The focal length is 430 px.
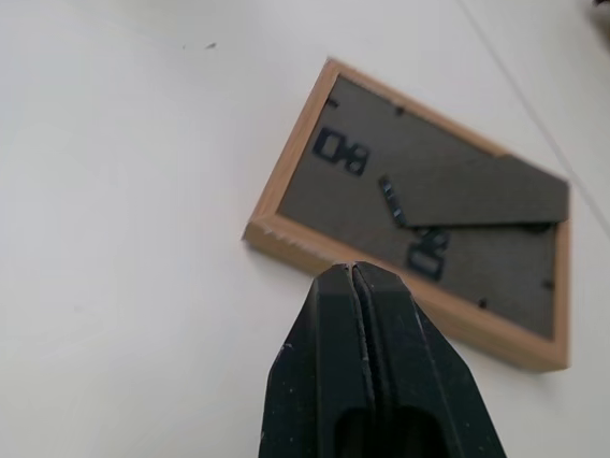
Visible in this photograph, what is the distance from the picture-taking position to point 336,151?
0.678ft

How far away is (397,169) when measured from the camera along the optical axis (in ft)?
0.697

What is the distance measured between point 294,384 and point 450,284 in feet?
0.489

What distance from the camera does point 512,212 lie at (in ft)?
0.729

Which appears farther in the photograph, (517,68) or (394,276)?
(517,68)

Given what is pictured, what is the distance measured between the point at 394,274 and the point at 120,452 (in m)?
0.123

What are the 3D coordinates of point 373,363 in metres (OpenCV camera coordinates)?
(0.010, 0.021, 0.064)

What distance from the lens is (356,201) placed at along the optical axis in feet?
0.645

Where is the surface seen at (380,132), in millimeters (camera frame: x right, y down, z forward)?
(39, -50, 222)

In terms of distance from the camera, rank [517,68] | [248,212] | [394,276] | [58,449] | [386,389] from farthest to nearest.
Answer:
[517,68]
[248,212]
[58,449]
[394,276]
[386,389]

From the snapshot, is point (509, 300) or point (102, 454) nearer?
point (102, 454)

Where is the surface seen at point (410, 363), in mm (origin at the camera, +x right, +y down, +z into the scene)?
(16, 20, 62)

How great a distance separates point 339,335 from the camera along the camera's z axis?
0.219ft

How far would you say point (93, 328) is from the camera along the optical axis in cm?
16.0

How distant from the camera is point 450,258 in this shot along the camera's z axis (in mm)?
201

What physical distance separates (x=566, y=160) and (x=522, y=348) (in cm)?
17.3

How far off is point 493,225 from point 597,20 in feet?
1.085

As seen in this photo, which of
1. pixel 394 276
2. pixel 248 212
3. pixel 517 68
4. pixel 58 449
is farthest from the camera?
pixel 517 68

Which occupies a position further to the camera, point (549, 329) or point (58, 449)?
point (549, 329)

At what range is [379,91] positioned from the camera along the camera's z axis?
0.772 feet

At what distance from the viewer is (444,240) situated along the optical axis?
20.4cm

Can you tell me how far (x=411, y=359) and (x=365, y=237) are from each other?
0.424 feet
